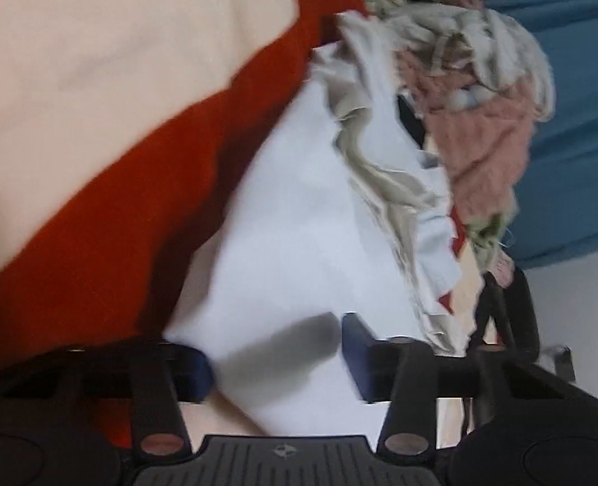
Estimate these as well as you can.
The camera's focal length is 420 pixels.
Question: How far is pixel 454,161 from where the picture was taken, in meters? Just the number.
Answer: 1.101

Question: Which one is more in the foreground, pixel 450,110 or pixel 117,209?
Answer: pixel 117,209

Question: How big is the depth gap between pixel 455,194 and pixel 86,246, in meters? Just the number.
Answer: 1.113

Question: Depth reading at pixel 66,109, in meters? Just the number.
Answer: 0.113

